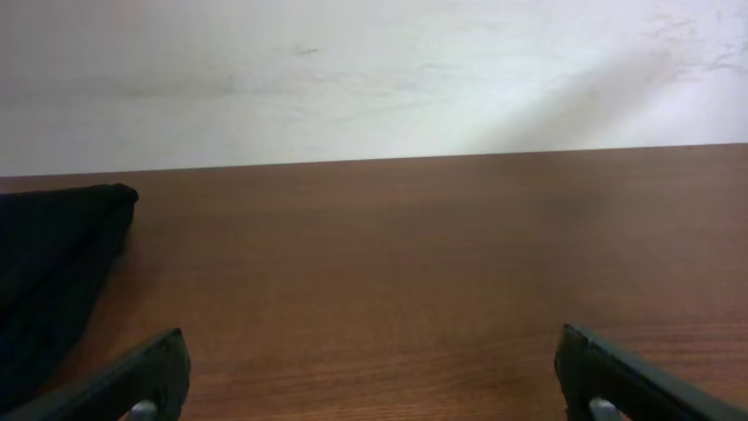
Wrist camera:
Tell me whether the black garment at pixel 63,226 sits left of the fingers. Write 1 for yes and 0 for no. 1
What's the approach-axis offset to the black garment at pixel 63,226 from the fingertips? 21.5 centimetres
